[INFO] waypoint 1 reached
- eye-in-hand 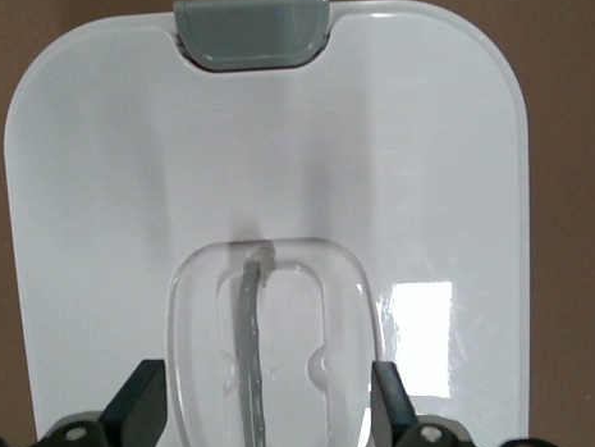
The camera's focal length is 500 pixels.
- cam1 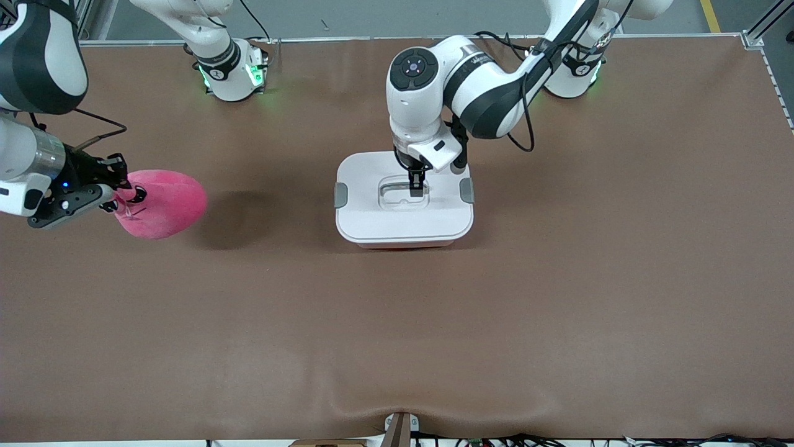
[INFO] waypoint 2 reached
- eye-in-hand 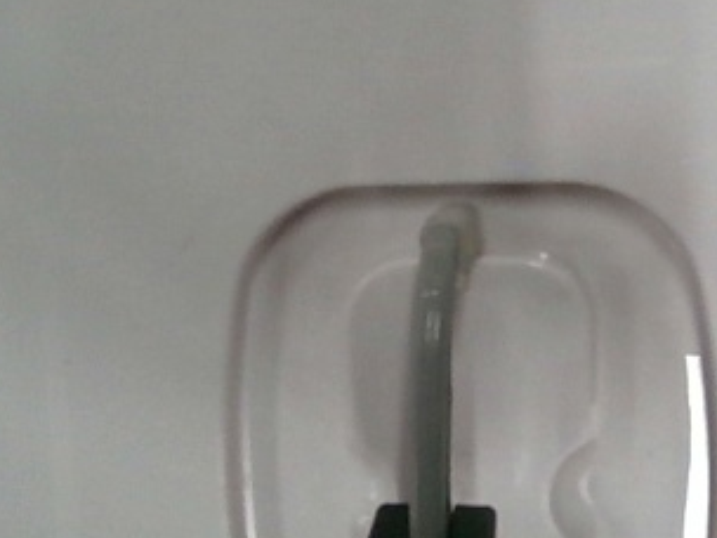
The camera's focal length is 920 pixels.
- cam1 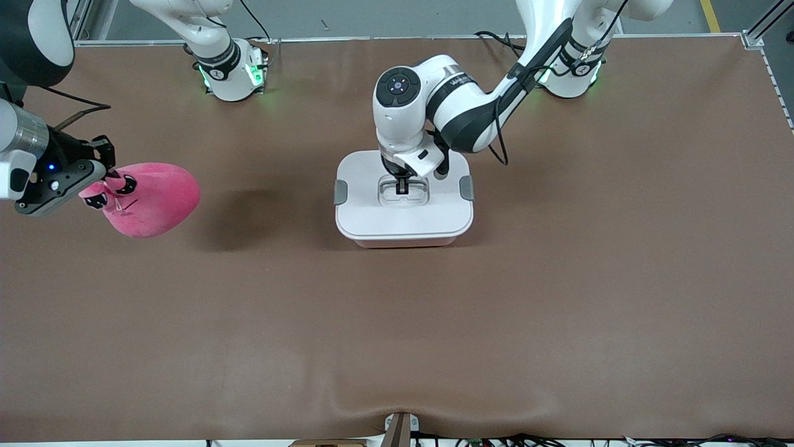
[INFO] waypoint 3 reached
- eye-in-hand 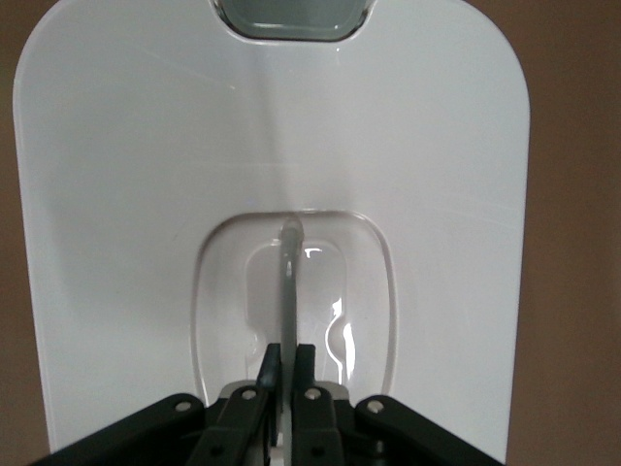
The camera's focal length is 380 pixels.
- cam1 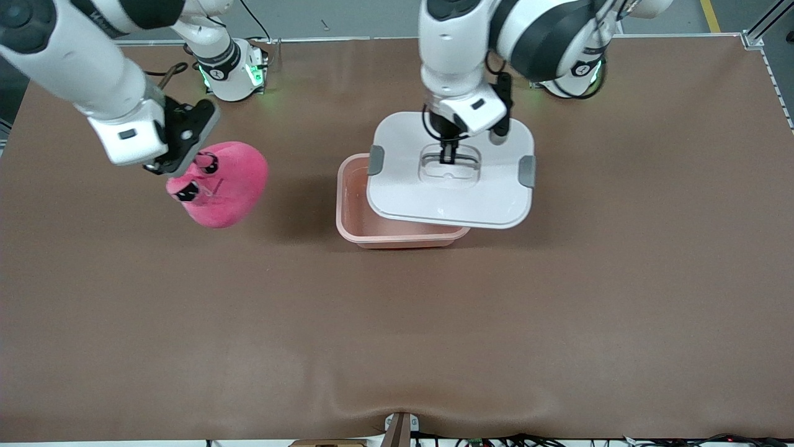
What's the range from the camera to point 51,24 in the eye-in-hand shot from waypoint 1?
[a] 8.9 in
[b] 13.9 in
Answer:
[b]
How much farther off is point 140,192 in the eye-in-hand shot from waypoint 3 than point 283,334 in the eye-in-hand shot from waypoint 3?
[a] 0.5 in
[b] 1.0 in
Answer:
[b]
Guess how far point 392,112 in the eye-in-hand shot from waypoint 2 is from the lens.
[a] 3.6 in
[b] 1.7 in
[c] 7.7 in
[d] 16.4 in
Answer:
[c]
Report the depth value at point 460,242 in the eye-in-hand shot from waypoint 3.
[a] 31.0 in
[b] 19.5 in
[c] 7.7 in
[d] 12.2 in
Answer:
[c]
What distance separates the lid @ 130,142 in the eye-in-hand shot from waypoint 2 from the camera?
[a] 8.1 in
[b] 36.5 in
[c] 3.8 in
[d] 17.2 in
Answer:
[a]
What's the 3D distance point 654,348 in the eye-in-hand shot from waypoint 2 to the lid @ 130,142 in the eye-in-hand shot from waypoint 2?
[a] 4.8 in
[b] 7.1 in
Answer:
[a]
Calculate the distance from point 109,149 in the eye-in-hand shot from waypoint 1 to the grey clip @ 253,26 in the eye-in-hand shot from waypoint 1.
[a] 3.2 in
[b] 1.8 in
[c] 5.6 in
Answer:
[a]
